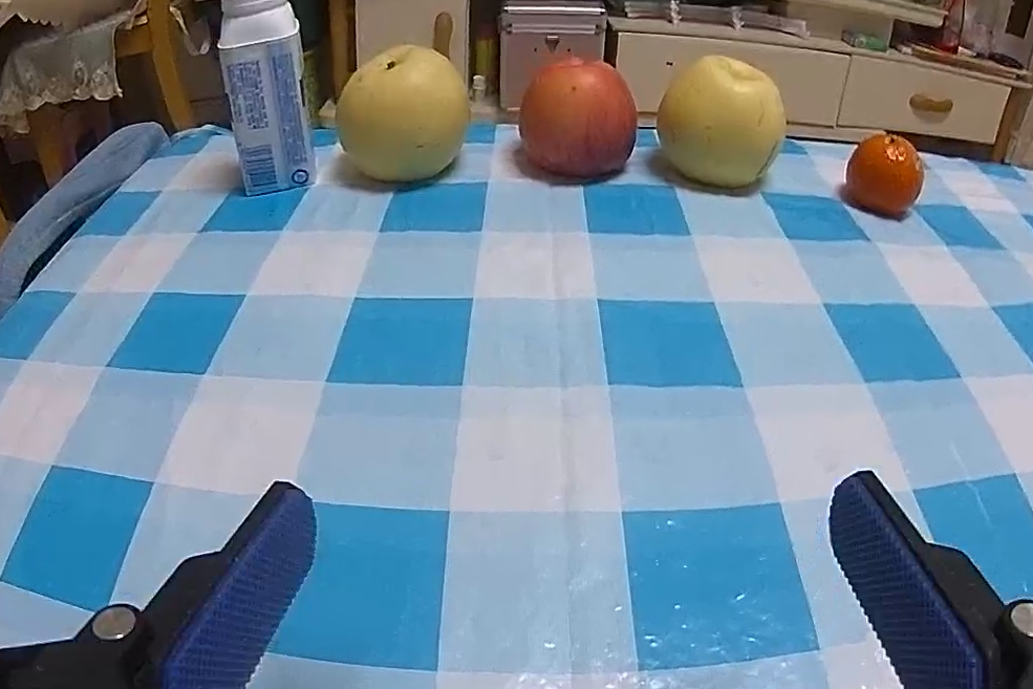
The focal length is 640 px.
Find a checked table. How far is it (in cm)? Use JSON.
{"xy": [582, 344], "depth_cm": 26.9}
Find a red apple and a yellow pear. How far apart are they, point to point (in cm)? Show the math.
Red apple: pixel (579, 131), depth ≈ 35.8 cm
Yellow pear: pixel (404, 126), depth ≈ 34.3 cm
Offset across the image ≈ 9.8 cm
Depth offset = 35.8 - 34.3 = 1.5 cm
Straight-line distance = sqrt(offset across the image^2 + depth offset^2) = sqrt(9.8^2 + 1.5^2) = 9.9 cm
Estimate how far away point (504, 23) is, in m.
1.217
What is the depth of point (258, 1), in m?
0.298
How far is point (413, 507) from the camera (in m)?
0.200
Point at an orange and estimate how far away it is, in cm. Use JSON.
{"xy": [883, 173], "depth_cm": 36.2}
